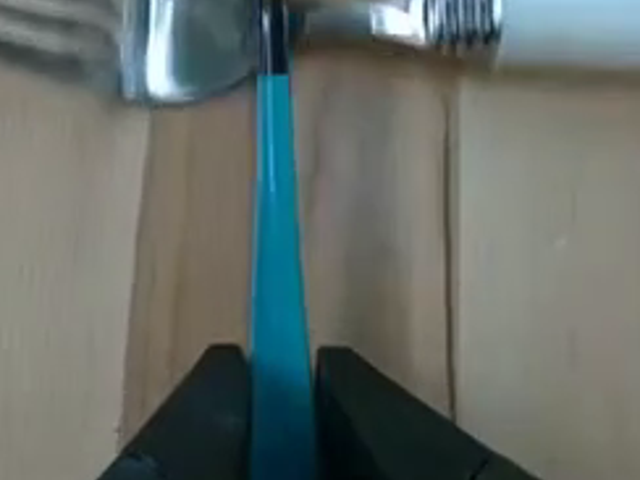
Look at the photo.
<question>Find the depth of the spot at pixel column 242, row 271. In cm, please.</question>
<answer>11.7 centimetres</answer>
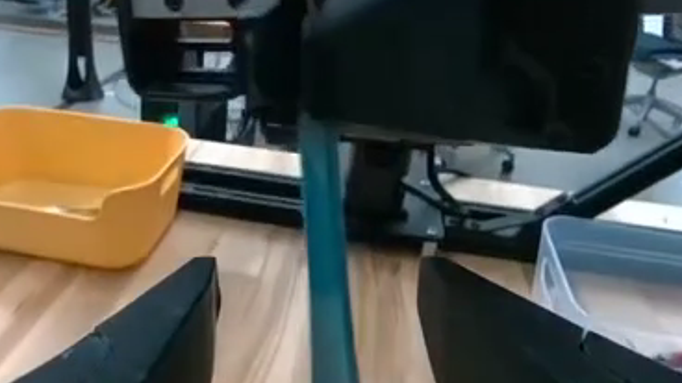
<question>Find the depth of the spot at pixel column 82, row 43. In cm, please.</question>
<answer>327.7 centimetres</answer>
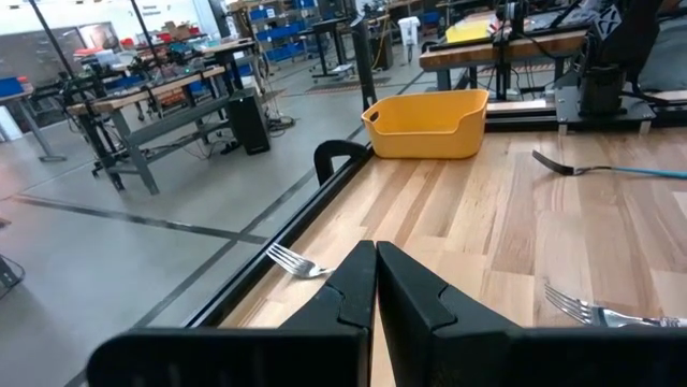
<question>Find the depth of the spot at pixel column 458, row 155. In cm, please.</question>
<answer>56.5 centimetres</answer>
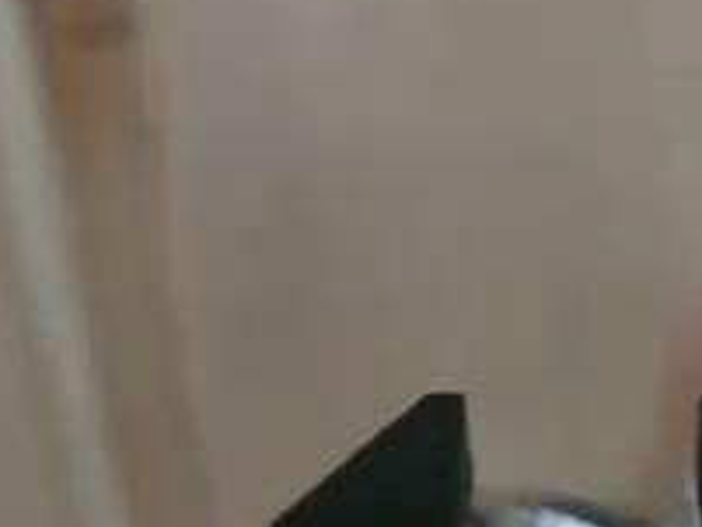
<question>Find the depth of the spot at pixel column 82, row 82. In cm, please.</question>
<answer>16.6 centimetres</answer>
